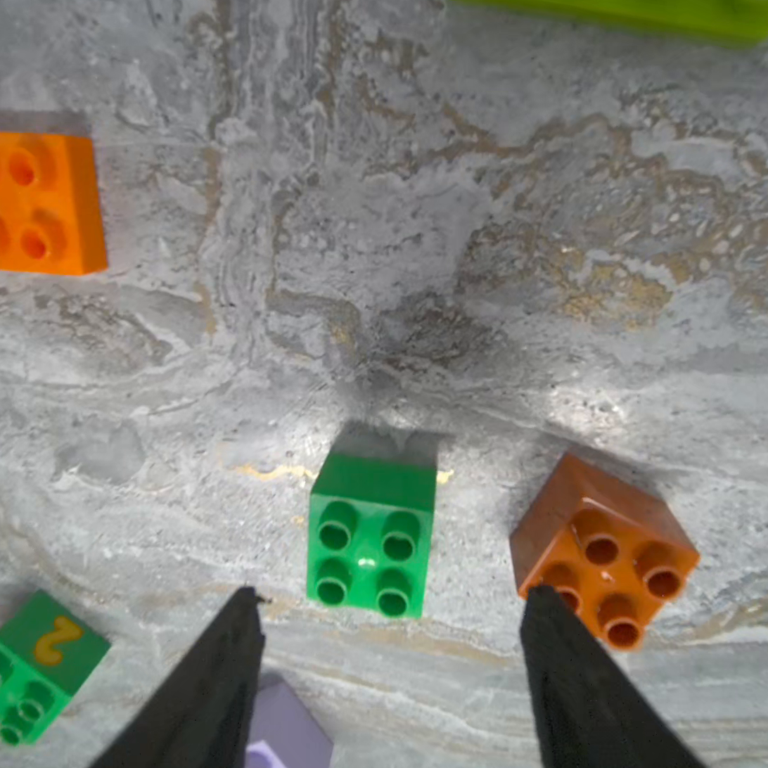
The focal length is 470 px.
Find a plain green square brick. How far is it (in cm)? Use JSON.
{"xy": [371, 533], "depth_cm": 11.6}
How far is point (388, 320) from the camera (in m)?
0.13
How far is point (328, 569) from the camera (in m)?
0.12
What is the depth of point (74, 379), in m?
0.14
